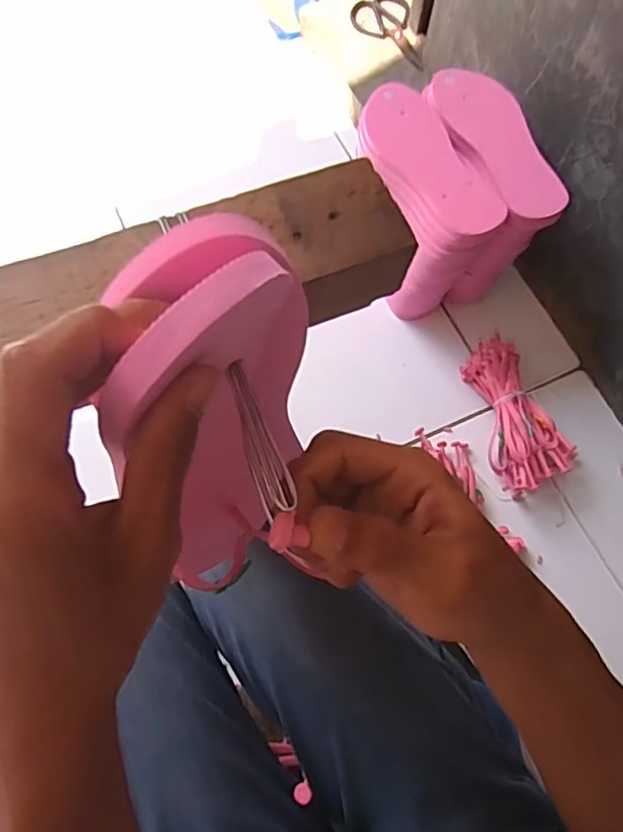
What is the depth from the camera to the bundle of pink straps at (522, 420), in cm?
82.6
